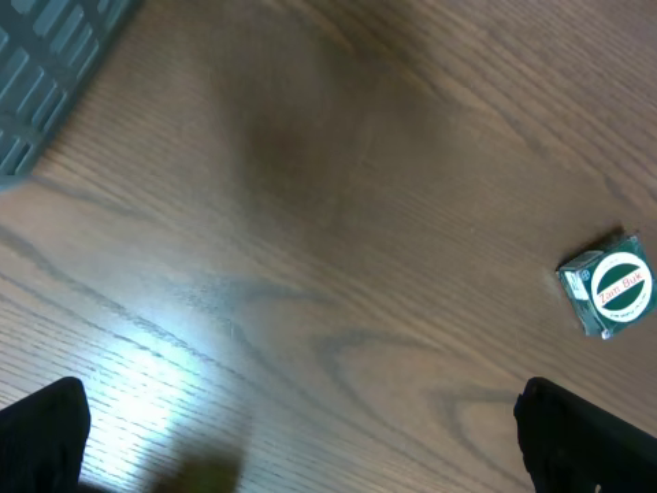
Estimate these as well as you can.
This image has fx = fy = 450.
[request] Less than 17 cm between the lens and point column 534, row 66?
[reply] No
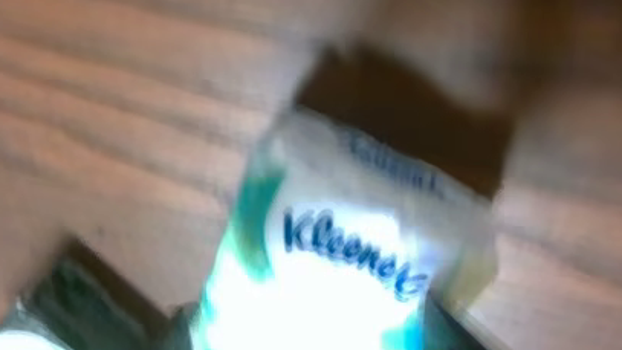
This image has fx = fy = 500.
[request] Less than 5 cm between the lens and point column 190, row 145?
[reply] No
